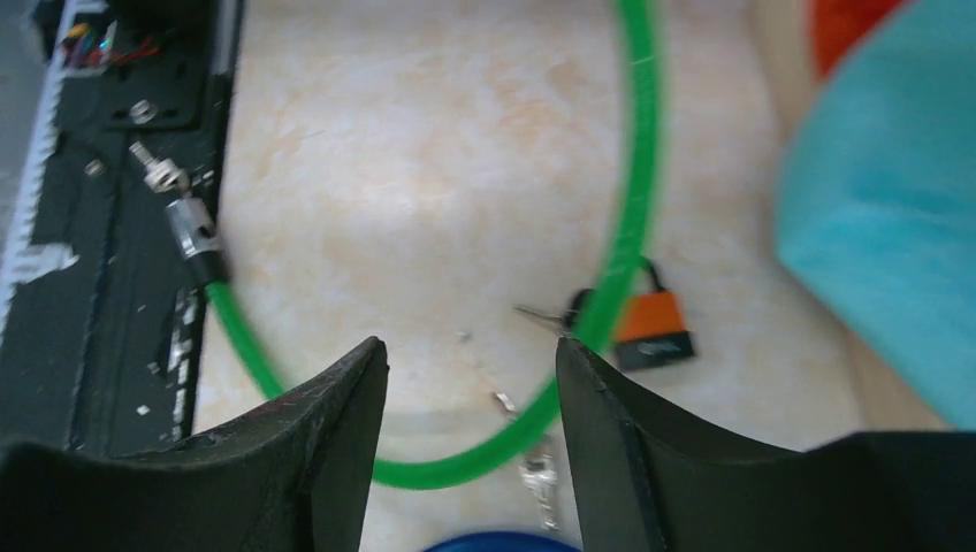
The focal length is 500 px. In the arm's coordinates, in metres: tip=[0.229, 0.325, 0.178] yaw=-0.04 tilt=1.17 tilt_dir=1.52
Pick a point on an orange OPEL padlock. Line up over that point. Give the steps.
Orange OPEL padlock: pixel (652, 336)
Where the gripper would land: (474, 392)
Gap right in the picture ≈ 0.103 m
Gap up in the picture ≈ 0.029 m
Picture right, in the arm's axes = (cos(yaw), sin(yaw)) = (cos(-0.04), sin(-0.04)) = (0.999, -0.040)
Picture up, in the arm's axes = (-sin(yaw), cos(yaw)) = (0.040, 0.999)
Move = gap right · picture right + gap up · picture up = 0.103 · (0.999, -0.040) + 0.029 · (0.040, 0.999) = (0.104, 0.025) m
Target = tip + move = (0.229, 0.325) + (0.104, 0.025) = (0.333, 0.350) m
Length of the move = √(0.104² + 0.025²) = 0.107 m
Lined up to begin with (within 0.02 m)? 0.107 ≥ 0.02, so no
